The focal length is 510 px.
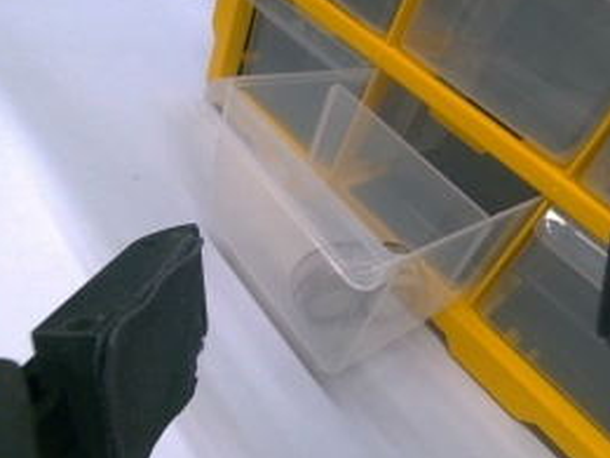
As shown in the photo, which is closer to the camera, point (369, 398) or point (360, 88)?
point (369, 398)

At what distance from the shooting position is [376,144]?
0.257 metres

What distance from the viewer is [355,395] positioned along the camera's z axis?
25.0 centimetres

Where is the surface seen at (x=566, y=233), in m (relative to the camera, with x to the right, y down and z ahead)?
(0.121, 0.002, 0.223)

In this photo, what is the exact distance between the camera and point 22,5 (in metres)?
0.428

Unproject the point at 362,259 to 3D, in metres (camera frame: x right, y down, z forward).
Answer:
(0.020, 0.011, 0.176)

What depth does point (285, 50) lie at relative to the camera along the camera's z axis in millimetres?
342

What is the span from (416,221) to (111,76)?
0.882 ft

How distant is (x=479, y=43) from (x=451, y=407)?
0.185m

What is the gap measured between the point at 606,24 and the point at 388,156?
0.111m

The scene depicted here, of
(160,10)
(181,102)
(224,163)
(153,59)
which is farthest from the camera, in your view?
(160,10)

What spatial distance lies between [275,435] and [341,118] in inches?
6.28

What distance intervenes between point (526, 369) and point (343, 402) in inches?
3.93

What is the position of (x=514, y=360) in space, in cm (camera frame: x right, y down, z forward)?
(11.3, 7.0, 26.4)

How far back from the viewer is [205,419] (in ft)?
0.724

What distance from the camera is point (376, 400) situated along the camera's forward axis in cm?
25.1

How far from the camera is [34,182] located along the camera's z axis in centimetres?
29.3

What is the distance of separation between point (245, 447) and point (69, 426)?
0.534 ft

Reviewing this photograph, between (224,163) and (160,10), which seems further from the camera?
(160,10)

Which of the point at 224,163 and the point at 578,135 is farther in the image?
the point at 224,163

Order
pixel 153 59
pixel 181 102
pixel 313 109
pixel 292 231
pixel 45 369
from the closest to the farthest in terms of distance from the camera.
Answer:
pixel 45 369, pixel 292 231, pixel 313 109, pixel 181 102, pixel 153 59

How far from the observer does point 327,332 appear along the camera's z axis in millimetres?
217

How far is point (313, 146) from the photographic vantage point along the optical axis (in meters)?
0.291
